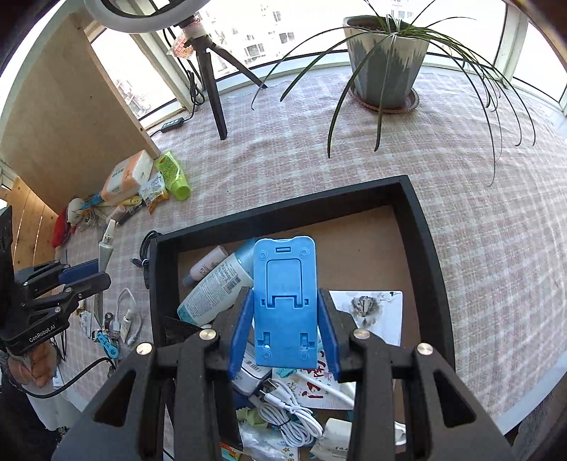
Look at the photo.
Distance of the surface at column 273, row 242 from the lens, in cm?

12.6

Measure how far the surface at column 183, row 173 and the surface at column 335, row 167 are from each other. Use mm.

249

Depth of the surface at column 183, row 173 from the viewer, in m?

0.336

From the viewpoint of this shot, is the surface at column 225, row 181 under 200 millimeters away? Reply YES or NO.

NO

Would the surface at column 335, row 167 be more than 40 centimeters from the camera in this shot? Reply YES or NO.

NO

